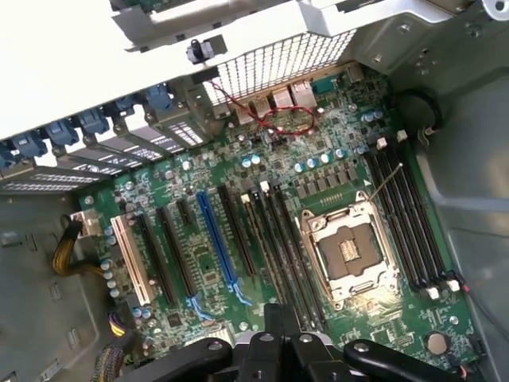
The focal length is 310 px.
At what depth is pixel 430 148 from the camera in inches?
11.09

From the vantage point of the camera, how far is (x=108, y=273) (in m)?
0.29

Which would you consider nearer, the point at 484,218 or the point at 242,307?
the point at 484,218

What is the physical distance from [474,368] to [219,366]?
13.20 inches

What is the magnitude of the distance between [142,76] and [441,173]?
260 millimetres

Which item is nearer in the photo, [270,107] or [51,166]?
[51,166]

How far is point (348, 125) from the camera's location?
0.30m

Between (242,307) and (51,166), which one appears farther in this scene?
(242,307)

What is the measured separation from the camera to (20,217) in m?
0.23

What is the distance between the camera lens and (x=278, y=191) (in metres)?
0.29

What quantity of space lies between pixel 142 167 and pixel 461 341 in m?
0.35

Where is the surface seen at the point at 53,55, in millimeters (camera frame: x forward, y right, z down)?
(313, -203, -141)

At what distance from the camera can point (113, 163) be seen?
0.26 m

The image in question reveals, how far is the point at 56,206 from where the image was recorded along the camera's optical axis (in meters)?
0.28

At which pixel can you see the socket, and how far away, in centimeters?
(349, 250), 30.0 centimeters

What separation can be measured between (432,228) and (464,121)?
11.7 cm

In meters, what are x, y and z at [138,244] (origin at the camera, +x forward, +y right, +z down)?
(0.302, -0.111, 0.048)

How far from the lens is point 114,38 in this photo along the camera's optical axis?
0.31 m
